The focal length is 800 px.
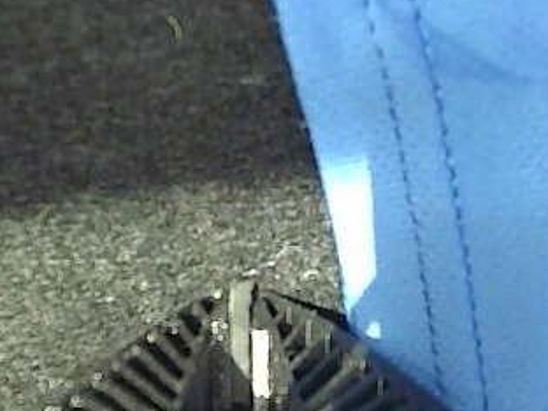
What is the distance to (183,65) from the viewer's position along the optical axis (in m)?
0.102

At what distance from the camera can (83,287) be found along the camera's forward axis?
113 mm

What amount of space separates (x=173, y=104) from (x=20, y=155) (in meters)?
0.021

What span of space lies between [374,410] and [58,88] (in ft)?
0.183

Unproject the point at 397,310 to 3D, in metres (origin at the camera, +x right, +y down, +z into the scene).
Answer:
(0.018, 0.016, 0.119)

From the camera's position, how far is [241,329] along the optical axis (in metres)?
0.114

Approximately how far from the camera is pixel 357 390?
3.95 inches

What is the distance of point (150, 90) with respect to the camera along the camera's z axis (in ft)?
0.336

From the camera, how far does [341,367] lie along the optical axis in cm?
10.5

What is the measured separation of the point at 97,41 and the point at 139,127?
0.012m

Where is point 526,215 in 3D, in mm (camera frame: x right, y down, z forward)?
(37, 1, 115)

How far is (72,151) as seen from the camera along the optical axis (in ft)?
0.343

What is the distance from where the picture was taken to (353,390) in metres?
0.101

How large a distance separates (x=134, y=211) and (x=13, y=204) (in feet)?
0.051

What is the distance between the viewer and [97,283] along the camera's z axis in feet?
0.370

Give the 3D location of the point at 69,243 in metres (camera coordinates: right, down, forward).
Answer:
(-0.028, 0.005, 0.110)
